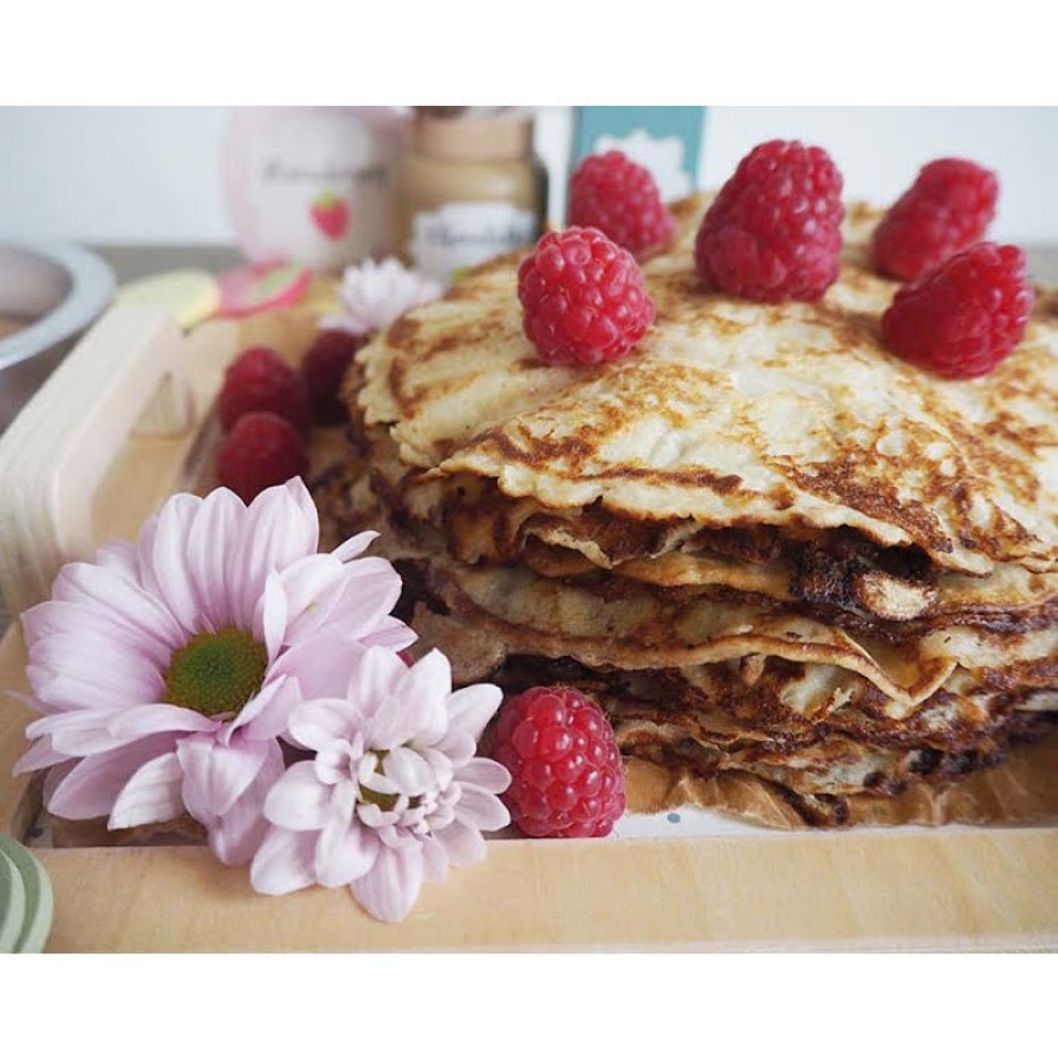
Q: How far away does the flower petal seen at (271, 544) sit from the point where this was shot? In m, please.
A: Around 0.222 metres.
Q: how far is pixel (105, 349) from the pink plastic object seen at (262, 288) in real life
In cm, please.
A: Straight line: 9.1 centimetres.
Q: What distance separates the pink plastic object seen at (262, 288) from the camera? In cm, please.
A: The depth is 35.6 centimetres.
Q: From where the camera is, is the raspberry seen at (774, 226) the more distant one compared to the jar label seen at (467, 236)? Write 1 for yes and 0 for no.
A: 0
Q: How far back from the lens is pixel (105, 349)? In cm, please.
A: Depth: 26.9 centimetres.
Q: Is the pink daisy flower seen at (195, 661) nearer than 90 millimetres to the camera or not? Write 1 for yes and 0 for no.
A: 0
